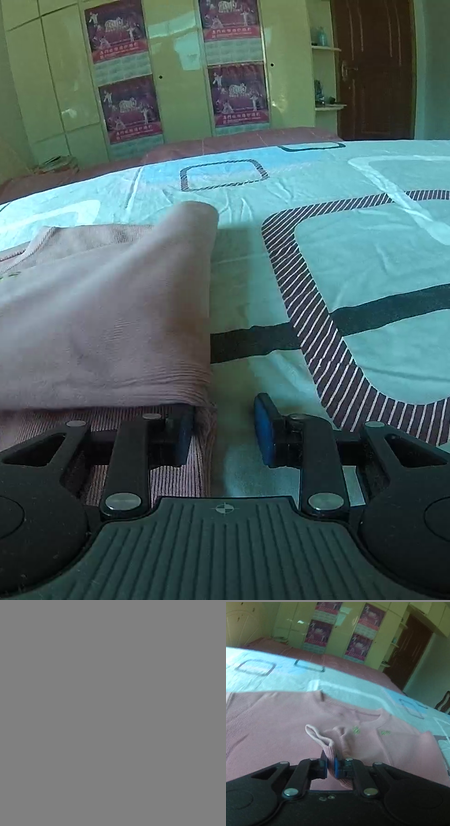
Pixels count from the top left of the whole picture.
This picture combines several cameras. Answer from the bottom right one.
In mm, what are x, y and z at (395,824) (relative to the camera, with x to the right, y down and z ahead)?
(23, 42, 36)

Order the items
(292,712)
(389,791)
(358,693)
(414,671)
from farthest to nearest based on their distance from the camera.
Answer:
(414,671) → (358,693) → (292,712) → (389,791)

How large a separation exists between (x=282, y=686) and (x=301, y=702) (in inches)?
2.96

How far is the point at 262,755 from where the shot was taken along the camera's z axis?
144mm

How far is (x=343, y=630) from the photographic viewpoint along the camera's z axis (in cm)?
202.6

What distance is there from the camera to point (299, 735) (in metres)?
0.195

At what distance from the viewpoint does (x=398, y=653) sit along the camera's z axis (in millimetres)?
2765

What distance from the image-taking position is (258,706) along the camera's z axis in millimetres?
208

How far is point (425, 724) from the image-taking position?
0.439m

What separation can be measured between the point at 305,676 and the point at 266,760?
0.279 meters

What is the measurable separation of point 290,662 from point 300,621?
2046mm

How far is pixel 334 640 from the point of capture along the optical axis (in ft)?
6.955

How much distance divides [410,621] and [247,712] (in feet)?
11.489

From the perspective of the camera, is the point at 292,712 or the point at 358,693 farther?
the point at 358,693

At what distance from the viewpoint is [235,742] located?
136 millimetres

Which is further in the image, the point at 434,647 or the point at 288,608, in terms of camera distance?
the point at 434,647

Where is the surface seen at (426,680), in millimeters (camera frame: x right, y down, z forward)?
(2164, -831, 2713)
